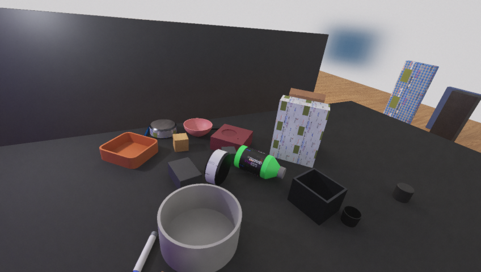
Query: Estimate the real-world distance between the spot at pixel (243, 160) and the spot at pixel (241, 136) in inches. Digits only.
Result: 5.0
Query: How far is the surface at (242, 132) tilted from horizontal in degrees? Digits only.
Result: 0
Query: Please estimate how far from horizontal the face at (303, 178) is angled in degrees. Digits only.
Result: 89
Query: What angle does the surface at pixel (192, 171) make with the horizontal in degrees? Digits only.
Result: 0
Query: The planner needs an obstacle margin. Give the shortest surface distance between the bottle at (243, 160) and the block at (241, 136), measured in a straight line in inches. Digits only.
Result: 0.5
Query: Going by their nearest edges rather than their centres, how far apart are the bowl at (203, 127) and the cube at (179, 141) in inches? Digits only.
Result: 1.1
